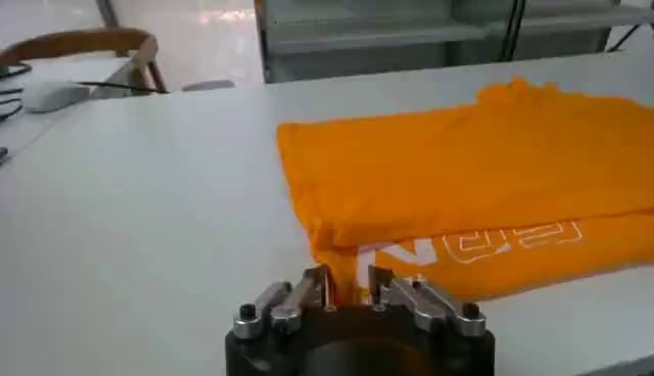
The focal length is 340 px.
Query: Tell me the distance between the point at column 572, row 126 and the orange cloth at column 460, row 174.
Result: 8.5 inches
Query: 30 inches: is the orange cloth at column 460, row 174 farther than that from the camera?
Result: no
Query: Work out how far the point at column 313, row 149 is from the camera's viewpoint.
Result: 16.1 inches
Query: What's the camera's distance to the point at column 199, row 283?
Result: 9.9 inches
